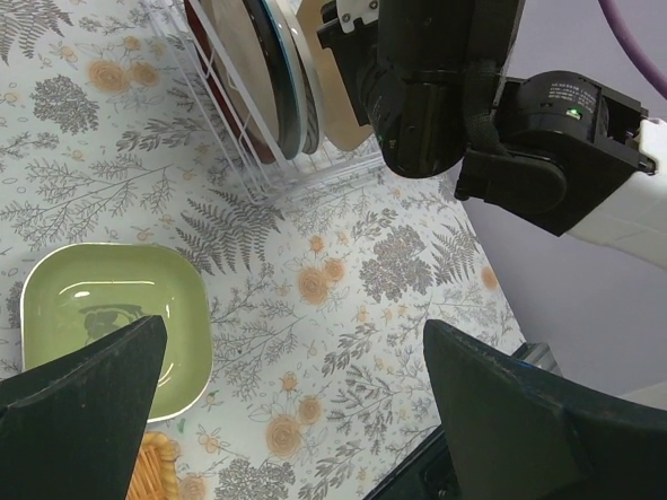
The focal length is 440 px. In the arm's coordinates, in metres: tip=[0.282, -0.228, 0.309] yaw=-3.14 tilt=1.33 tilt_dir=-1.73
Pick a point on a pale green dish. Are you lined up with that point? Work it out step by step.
Pale green dish: pixel (86, 290)
Spot straight below the gripper: (102, 407)
Gap right in the image ~ -0.033 m
Gap up in the image ~ 0.090 m
Image right, in the arm's axes = (cos(yaw), sin(yaw)) = (cos(-3.14), sin(-3.14)) = (-1.000, -0.002)
Image up, in the arm's axes = (-sin(yaw), cos(yaw)) = (0.002, -1.000)
Move = gap right * image right + gap up * image up = -0.033 * (-1.000, -0.002) + 0.090 * (0.002, -1.000) = (0.033, -0.090) m
New position = tip + move = (0.282, -0.228) + (0.033, -0.090) = (0.315, -0.318) m
Distance to move = sqrt(0.033**2 + (-0.090)**2) = 0.096 m
Lined up (within 0.02 m)? 0.096 >= 0.02, so no
